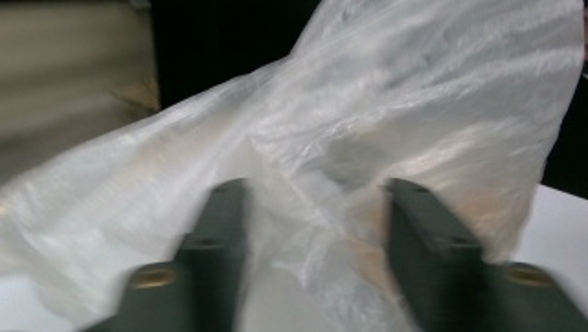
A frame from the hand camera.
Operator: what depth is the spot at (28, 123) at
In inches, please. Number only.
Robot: 61.7
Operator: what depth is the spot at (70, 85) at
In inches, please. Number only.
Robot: 64.2
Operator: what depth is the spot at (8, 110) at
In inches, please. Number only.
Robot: 56.4
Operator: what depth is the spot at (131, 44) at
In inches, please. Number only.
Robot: 72.6
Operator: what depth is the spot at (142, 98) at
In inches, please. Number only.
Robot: 80.8
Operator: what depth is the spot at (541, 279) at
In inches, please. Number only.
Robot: 2.8
